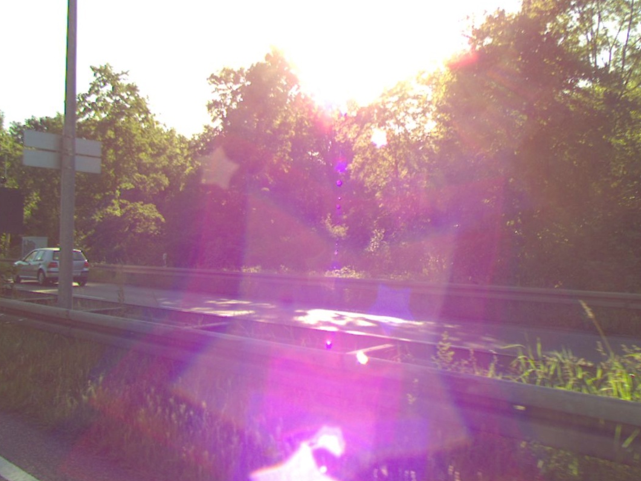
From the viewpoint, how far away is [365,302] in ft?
54.2

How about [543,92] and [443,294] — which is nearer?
[443,294]

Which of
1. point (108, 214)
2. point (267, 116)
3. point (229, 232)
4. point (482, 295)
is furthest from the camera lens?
point (108, 214)

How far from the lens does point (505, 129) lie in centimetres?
1812

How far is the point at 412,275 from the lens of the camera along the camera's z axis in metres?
17.3

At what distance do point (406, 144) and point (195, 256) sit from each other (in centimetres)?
1234

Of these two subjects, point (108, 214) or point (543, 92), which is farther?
point (108, 214)

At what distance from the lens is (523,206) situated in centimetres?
1852

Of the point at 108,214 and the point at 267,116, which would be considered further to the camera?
the point at 108,214

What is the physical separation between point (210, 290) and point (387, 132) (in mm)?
14065

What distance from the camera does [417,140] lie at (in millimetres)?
31531

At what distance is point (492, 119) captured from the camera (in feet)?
56.0

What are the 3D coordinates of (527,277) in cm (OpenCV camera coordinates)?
(600, 104, 1737)

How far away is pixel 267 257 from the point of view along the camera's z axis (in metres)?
27.5

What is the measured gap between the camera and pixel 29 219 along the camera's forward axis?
47734 millimetres

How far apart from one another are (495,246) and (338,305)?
500 cm

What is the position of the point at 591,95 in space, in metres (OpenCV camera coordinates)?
(8.75, -4.55, 19.17)

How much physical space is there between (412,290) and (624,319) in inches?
204

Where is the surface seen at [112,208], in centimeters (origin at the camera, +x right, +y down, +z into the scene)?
(-1465, -221, 4283)

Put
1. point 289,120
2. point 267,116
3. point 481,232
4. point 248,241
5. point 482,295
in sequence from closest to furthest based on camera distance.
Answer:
point 482,295 → point 481,232 → point 248,241 → point 267,116 → point 289,120

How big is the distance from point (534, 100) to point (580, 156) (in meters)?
2.92

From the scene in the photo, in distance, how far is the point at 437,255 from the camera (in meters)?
20.2

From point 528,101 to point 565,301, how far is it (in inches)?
252
